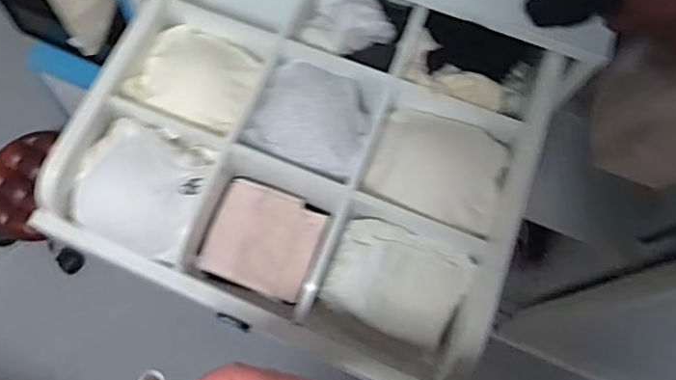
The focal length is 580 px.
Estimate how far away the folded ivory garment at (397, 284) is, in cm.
57.9
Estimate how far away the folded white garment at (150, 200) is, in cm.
60.7
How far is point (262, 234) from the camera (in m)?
0.600
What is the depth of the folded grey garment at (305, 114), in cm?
64.0
